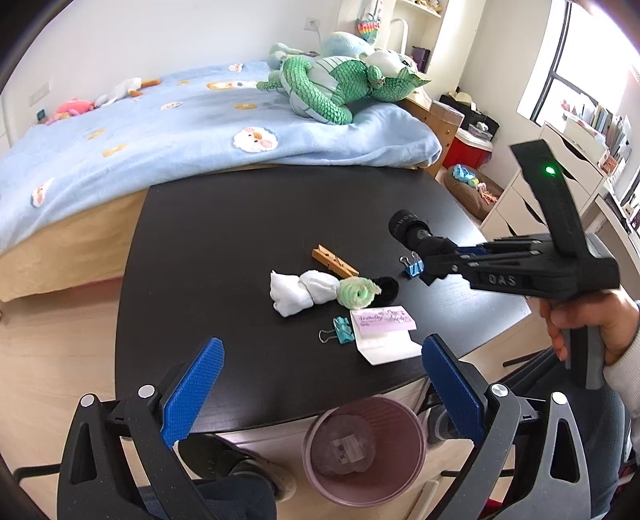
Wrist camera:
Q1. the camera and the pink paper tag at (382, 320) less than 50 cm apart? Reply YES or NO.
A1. YES

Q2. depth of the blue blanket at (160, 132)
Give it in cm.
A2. about 41.2 cm

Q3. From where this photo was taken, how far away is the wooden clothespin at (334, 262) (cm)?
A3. about 28.9 cm

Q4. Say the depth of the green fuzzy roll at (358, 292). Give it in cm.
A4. about 26.0 cm

